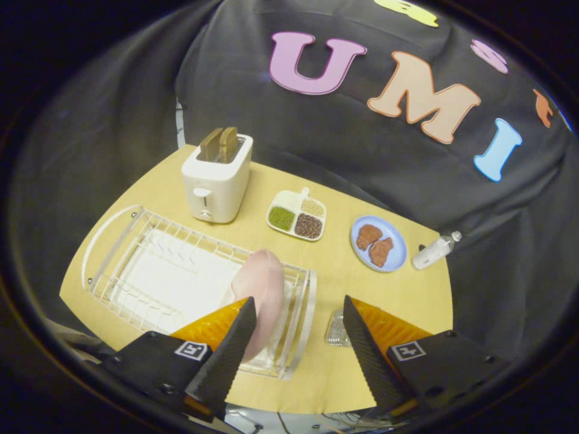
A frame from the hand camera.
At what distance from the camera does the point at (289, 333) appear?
33.4 centimetres
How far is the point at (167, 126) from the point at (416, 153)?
102.3 centimetres
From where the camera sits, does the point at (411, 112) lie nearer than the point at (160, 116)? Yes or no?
yes
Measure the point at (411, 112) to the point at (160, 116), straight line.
95.5 centimetres
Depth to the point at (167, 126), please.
66.5 centimetres
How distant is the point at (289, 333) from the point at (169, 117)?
98.4 centimetres
